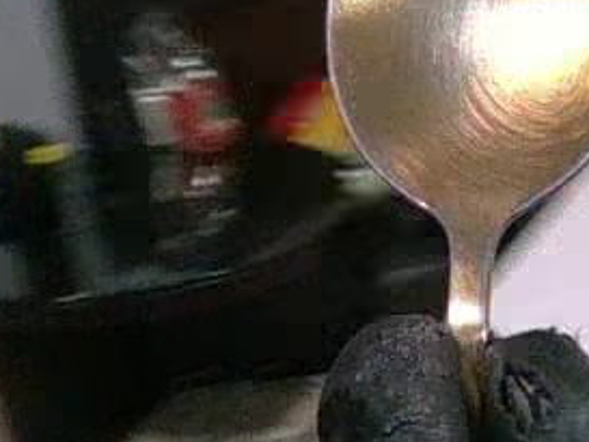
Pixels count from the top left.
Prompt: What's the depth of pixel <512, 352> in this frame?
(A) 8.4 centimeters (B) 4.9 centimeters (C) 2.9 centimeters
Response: A

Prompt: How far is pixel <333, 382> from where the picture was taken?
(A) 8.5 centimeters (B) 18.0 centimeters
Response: A

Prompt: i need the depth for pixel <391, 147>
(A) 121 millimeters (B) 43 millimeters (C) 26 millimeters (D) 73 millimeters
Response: A

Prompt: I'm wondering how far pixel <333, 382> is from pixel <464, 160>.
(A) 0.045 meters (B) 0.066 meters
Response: A

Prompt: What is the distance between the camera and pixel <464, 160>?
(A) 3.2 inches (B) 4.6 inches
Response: B

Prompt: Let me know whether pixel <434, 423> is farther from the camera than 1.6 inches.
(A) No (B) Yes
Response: B

